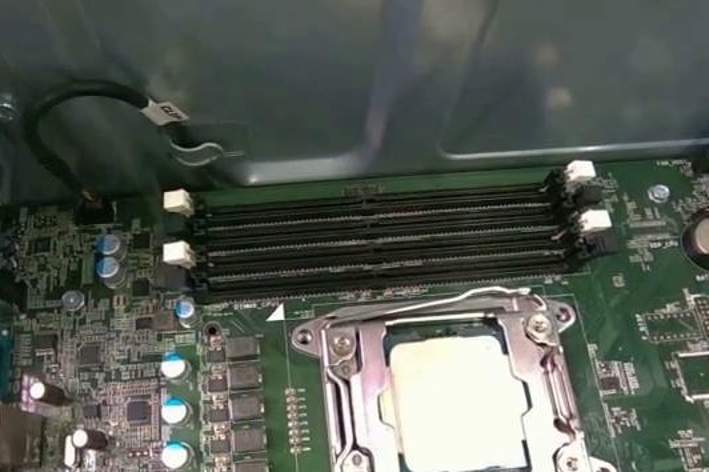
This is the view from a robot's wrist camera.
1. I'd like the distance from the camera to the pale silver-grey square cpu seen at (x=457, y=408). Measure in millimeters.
172mm
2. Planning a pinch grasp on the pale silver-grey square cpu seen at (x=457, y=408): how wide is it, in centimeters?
4.5cm
